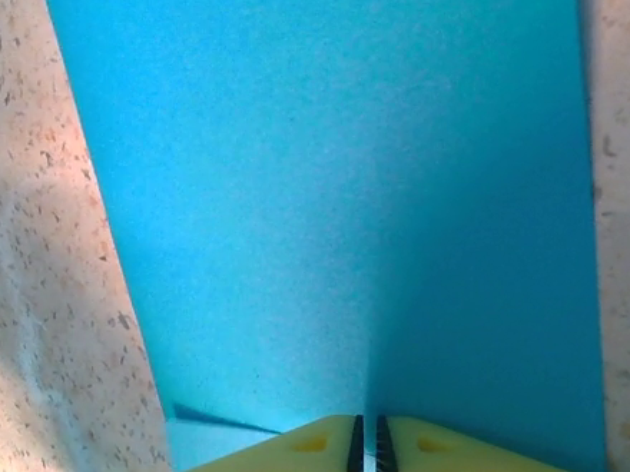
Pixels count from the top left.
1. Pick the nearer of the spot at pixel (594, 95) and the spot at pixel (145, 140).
the spot at pixel (594, 95)
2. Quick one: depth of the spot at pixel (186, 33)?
0.101 metres
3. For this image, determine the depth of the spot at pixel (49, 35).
0.132 metres
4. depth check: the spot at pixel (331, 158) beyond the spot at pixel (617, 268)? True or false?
true
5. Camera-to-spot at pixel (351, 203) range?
0.086 metres
